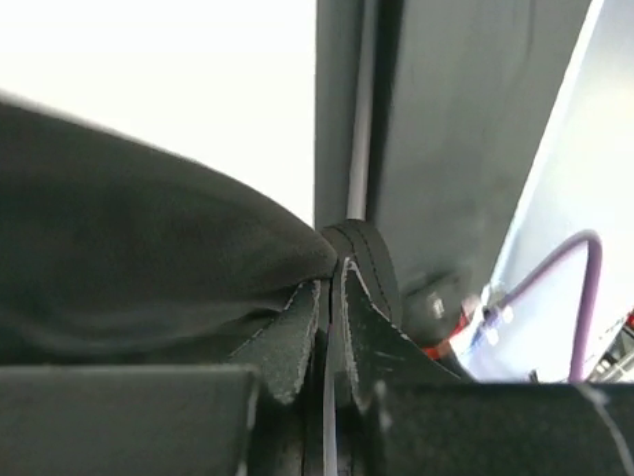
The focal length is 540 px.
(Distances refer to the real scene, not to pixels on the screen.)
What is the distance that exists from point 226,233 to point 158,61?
6.0cm

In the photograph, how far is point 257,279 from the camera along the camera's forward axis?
0.618ft

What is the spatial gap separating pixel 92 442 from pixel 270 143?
0.16 meters

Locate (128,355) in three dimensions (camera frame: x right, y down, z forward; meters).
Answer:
(-0.063, 0.039, 0.183)

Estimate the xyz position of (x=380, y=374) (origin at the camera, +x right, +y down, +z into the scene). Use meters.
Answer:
(0.009, 0.019, 0.078)

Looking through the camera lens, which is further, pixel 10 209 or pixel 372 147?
pixel 372 147

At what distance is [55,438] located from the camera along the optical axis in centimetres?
3.3

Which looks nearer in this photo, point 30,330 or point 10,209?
point 10,209

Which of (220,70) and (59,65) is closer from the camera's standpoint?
(59,65)

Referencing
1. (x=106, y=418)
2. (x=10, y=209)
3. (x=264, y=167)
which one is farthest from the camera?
(x=264, y=167)

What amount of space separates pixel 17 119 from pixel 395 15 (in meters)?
0.12

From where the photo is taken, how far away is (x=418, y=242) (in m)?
0.29

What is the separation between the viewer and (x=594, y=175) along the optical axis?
0.38 meters

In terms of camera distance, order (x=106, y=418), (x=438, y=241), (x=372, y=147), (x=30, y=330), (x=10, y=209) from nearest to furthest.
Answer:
(x=106, y=418) → (x=10, y=209) → (x=30, y=330) → (x=372, y=147) → (x=438, y=241)

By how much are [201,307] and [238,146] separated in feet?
0.18

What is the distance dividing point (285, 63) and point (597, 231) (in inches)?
15.85

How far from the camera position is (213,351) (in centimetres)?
19.7

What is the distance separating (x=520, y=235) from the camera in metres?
0.36

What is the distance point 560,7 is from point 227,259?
181mm

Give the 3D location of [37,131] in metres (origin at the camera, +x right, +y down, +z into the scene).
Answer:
(-0.071, -0.027, 0.137)

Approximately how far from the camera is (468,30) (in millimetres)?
205

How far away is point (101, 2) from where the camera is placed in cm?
12.8

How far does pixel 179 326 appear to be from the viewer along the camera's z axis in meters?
0.19
